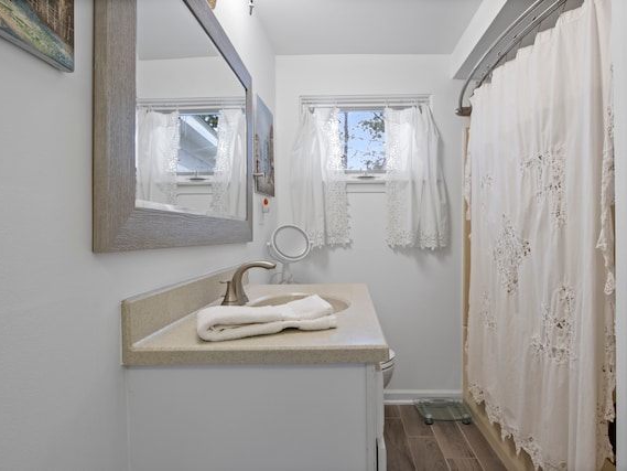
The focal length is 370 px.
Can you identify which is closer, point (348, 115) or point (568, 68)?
point (568, 68)

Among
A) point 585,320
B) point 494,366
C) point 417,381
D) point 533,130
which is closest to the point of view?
point 585,320

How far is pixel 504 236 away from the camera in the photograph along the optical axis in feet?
5.50

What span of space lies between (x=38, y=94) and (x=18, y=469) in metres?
0.59

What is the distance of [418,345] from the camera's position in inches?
101

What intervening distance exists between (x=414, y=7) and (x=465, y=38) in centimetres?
44

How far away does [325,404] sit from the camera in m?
0.86

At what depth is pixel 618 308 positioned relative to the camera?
38.0 inches

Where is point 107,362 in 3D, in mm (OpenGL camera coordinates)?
(-440, -271, -809)

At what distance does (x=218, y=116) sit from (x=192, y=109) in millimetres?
220

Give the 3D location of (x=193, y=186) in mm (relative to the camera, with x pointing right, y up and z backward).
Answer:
(-384, 156, -1201)

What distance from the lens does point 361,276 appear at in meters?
2.57

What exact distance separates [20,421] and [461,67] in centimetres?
264

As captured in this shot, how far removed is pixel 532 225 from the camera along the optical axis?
1.44 m

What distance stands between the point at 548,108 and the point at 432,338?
1693 millimetres

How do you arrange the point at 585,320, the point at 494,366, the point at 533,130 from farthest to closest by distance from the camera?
the point at 494,366 → the point at 533,130 → the point at 585,320

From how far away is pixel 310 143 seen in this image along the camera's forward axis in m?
2.54

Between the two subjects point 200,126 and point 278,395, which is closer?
point 278,395

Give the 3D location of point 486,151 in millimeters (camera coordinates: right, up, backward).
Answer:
(912, 441, -1895)

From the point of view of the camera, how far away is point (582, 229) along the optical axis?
1.18m

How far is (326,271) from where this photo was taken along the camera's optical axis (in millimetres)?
2596

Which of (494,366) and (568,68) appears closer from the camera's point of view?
(568,68)

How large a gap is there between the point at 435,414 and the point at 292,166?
6.21ft
